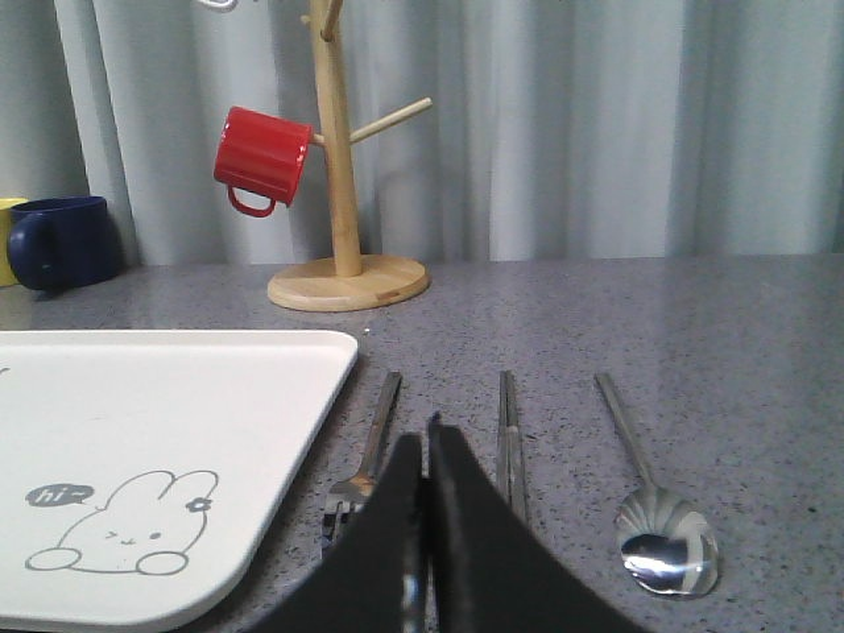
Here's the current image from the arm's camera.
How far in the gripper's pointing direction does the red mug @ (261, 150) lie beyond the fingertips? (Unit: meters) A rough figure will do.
0.43 m
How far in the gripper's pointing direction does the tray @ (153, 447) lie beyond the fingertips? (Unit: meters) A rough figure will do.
0.20 m
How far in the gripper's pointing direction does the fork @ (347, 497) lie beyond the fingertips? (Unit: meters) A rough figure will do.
0.12 m
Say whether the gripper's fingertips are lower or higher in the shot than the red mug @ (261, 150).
lower
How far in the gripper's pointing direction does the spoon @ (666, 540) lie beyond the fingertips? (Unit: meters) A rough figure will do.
0.10 m
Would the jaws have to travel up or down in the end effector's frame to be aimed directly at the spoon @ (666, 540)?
down
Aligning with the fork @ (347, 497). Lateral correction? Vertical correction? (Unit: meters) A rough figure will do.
0.03 m left, 0.10 m down
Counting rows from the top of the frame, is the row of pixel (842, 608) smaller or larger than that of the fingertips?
larger
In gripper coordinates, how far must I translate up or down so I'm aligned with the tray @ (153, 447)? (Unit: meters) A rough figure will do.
0.12 m down
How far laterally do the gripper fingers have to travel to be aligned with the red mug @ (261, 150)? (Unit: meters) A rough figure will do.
0.13 m left
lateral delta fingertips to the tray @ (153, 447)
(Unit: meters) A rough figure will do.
0.14 m left
